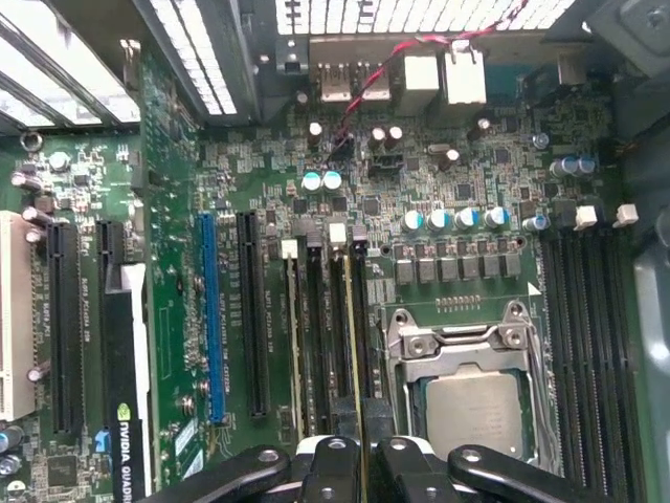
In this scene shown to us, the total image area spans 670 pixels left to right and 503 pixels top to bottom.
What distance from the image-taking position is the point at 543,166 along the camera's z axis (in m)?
0.20

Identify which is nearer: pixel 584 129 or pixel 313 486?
pixel 313 486

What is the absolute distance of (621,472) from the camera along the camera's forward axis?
0.635 feet

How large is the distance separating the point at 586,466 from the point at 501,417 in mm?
51

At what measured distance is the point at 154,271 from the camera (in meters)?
0.12

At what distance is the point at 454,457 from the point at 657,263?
16.1 cm

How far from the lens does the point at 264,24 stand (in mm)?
150

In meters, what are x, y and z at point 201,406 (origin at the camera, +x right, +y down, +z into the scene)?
(-0.051, 0.058, 0.160)

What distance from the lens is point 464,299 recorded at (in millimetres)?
197

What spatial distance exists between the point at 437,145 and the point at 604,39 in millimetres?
75

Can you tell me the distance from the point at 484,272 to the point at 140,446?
15.4 centimetres

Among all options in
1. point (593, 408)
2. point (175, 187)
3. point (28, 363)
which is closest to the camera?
point (175, 187)

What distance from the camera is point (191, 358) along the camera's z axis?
0.15 m

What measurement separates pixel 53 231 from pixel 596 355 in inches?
10.02

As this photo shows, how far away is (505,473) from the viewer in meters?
0.10

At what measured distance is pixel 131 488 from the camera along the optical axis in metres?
0.12

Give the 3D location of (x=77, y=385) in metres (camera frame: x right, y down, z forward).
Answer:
(-0.112, 0.056, 0.180)

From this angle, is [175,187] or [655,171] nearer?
[175,187]

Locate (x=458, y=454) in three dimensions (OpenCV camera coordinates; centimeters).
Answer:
(3.3, 5.2, 10.9)

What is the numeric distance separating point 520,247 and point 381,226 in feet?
0.23

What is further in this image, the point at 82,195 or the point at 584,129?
the point at 584,129

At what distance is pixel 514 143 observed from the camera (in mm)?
204

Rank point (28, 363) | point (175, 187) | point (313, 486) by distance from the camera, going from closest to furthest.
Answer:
point (313, 486)
point (175, 187)
point (28, 363)
